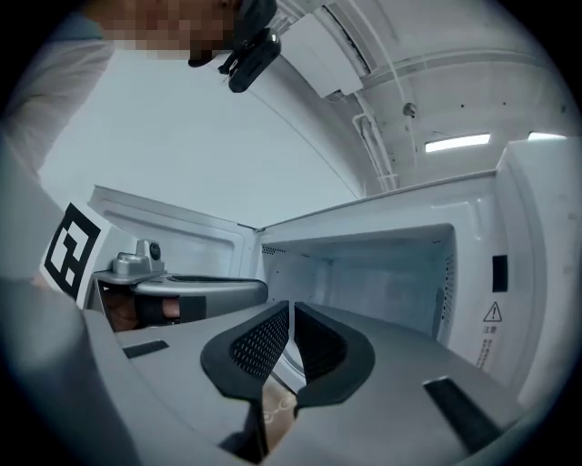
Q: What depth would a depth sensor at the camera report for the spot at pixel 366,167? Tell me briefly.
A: Maybe 276.6 centimetres.
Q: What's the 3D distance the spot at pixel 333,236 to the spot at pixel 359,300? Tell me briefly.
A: 30.8 centimetres
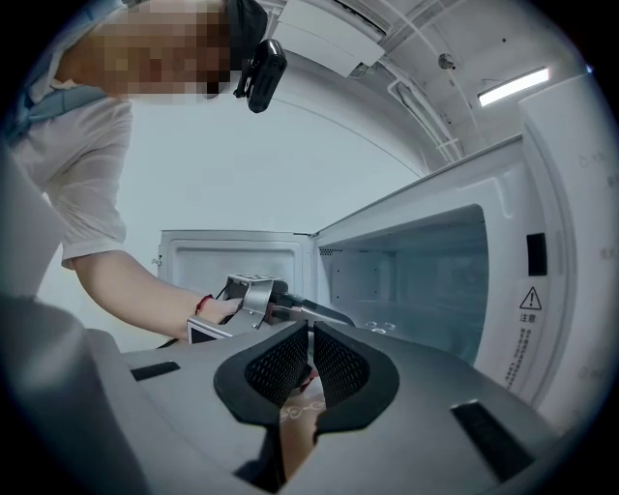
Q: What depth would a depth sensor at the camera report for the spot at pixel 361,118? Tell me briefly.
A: Maybe 125.6 centimetres.
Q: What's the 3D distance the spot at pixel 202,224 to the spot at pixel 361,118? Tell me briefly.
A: 182.6 centimetres
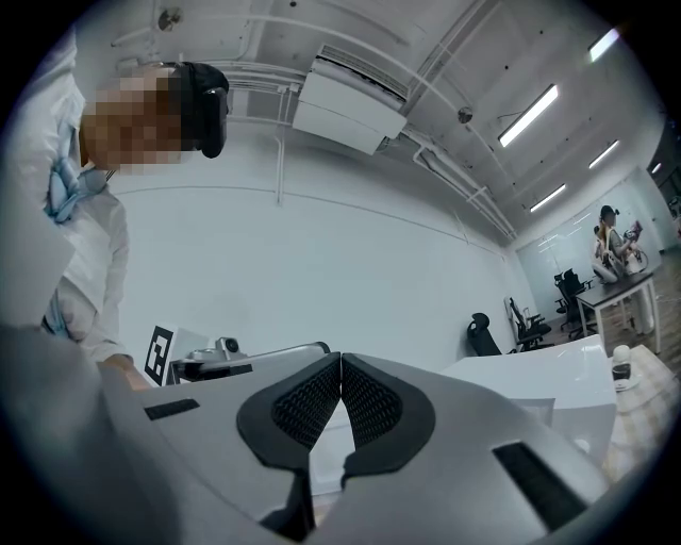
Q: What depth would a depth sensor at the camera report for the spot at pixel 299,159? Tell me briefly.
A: Maybe 129.5 centimetres.
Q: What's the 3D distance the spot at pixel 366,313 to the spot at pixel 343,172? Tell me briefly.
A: 134.6 centimetres
